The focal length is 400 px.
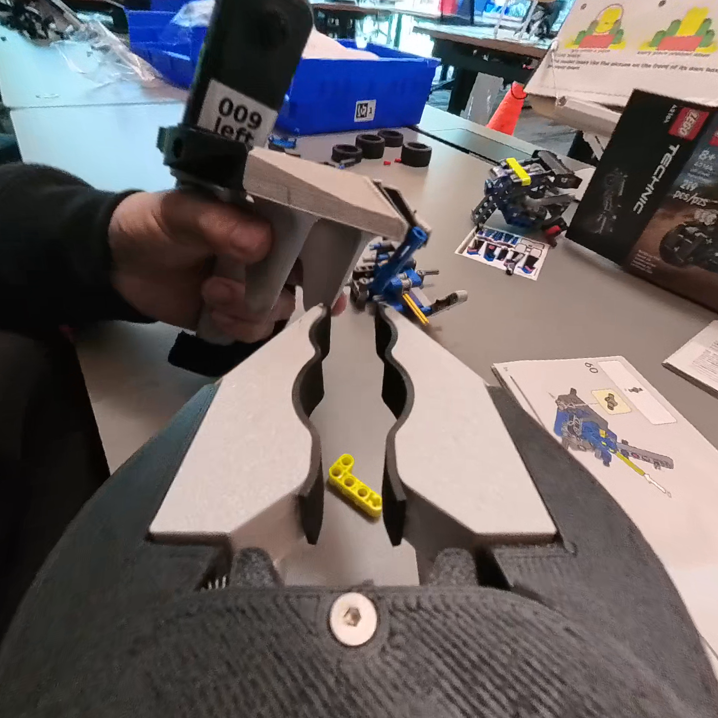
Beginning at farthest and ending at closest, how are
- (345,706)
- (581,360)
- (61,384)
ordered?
1. (581,360)
2. (61,384)
3. (345,706)

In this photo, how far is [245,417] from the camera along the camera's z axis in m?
0.085

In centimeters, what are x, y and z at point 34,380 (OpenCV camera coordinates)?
(-16.9, 1.1, 20.3)

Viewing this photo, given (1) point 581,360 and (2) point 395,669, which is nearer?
(2) point 395,669

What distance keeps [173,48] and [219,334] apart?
3.025 feet

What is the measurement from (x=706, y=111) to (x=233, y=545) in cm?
43.5

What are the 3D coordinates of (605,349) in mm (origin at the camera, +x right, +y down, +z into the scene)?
(184, -8, 300)

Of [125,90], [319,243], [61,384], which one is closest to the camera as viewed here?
[319,243]

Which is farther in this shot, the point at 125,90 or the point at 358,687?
the point at 125,90

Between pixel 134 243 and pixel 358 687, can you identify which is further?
pixel 134 243

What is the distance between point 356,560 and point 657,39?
0.578 meters

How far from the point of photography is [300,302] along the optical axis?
0.303 metres

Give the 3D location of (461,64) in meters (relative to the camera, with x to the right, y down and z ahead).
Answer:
(0.522, -1.517, 1.968)

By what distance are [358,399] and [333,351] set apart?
1.75 inches

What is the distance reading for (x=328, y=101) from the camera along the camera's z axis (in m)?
0.595

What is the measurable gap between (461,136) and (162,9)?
126.8cm

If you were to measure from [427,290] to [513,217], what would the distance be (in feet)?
0.531

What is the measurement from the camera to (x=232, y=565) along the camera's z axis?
0.059m

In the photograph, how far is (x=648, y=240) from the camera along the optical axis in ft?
1.198

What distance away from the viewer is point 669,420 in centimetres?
25.2

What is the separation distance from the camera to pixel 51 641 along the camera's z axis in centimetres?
5.2

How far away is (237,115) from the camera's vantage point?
0.208 m

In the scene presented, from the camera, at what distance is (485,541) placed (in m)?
0.064
